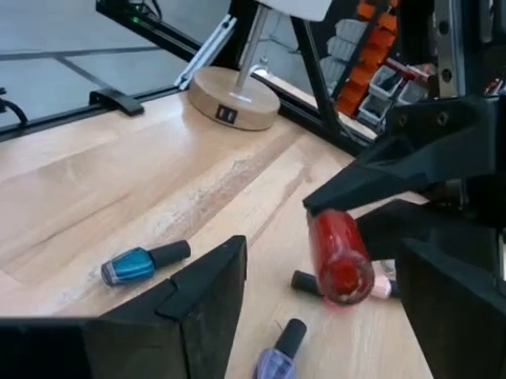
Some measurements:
The red nail polish bottle has a width of 0.7 inches.
